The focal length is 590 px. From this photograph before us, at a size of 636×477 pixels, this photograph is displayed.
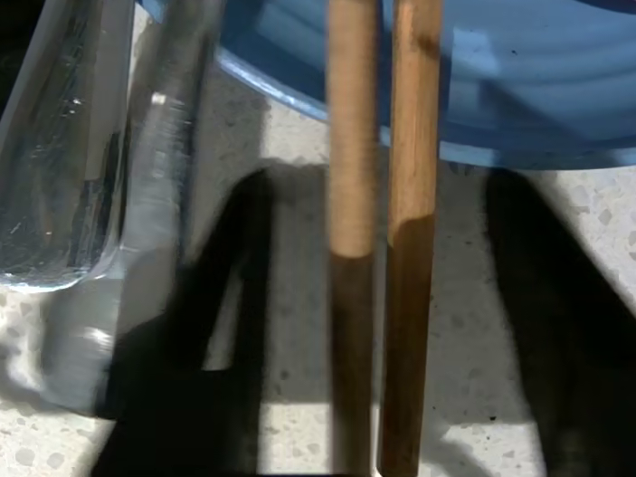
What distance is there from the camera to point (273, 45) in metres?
0.109

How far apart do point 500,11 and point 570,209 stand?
4.6 cm

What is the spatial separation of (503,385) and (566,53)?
0.076 m

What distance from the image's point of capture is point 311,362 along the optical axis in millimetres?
140

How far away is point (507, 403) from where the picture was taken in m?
0.142

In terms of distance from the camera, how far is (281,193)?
132mm

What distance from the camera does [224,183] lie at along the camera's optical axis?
13.2cm

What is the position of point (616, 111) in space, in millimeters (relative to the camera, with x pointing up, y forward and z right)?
(25, 112, 58)

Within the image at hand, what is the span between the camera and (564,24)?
11.5 cm

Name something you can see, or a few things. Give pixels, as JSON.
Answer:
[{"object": "chopsticks", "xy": [412, 118]}]

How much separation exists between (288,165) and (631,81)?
0.072 m

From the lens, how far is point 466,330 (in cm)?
13.7

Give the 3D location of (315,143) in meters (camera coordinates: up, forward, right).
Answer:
(0.021, 0.128, -0.001)

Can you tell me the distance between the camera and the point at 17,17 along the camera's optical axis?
0.118 meters

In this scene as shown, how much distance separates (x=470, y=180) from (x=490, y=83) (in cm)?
2.2
